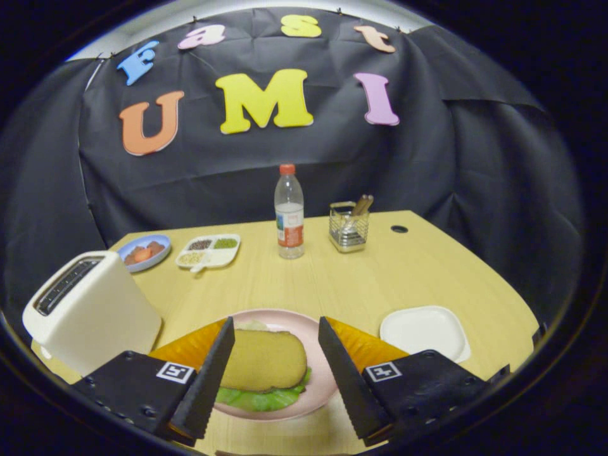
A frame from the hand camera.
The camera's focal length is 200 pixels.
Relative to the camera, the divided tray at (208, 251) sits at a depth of 47.9 centimeters.
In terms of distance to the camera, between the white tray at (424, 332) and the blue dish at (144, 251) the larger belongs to the blue dish.
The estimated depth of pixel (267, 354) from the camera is 19.0 centimeters.
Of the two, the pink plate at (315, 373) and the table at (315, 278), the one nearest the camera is the pink plate.
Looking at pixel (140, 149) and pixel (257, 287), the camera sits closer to pixel (257, 287).
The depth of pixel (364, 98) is 65.7 centimeters.
